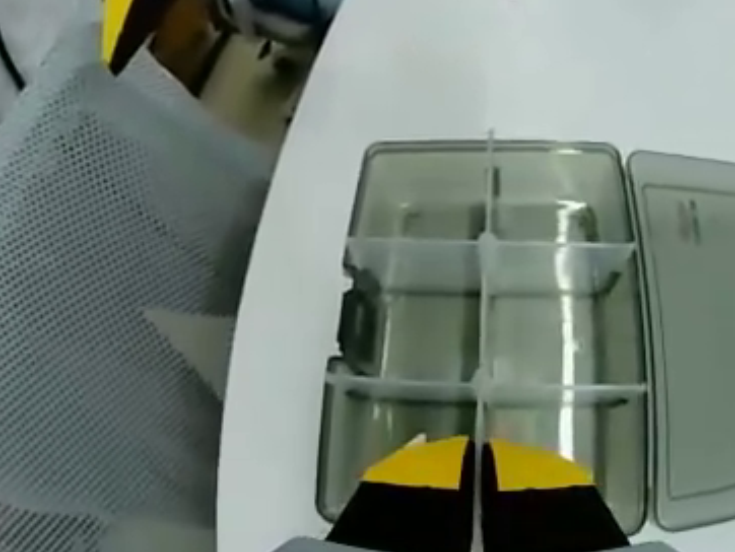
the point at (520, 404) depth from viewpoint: 17.1 centimetres
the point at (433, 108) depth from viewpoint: 25.0 centimetres
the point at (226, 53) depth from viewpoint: 164.9 centimetres
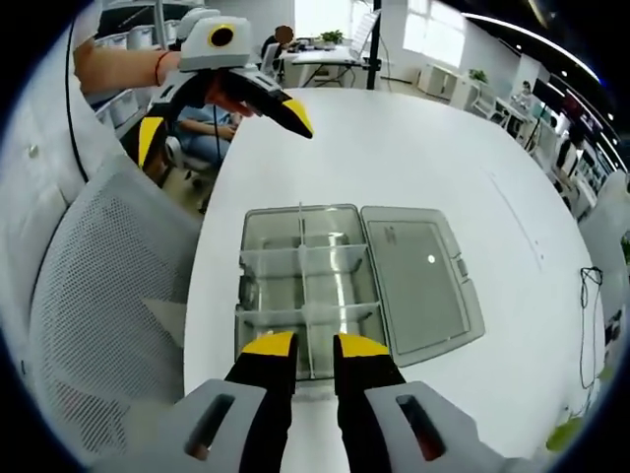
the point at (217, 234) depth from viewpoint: 24.5 centimetres
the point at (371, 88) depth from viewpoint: 72.4 centimetres
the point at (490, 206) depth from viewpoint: 28.3 centimetres
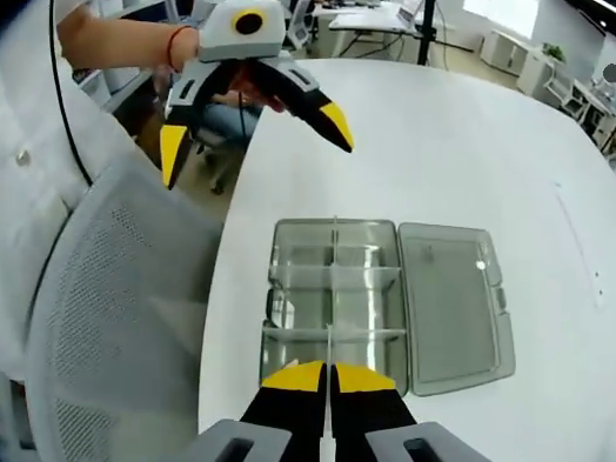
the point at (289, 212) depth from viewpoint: 30.0 centimetres
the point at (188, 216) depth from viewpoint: 26.5 centimetres
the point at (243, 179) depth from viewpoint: 34.2 centimetres
